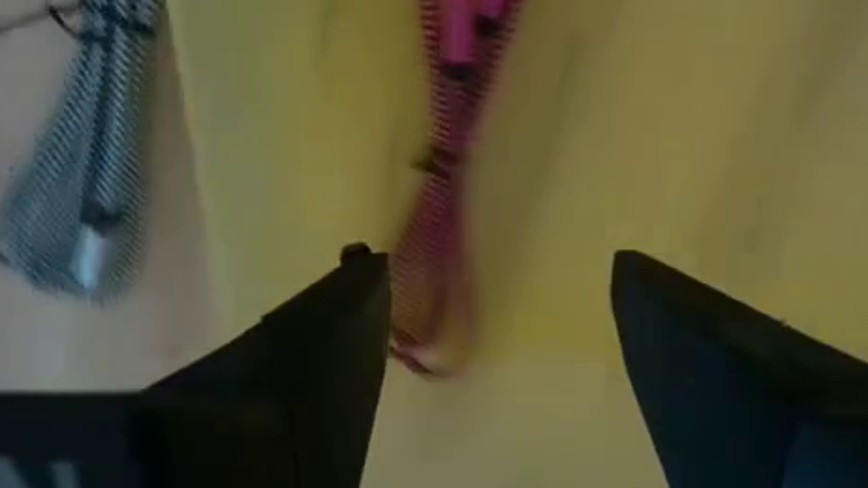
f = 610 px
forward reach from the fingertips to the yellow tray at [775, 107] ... 7.0 centimetres
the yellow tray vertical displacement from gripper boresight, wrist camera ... Up 1.6 centimetres
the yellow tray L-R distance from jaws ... Right 7.8 centimetres
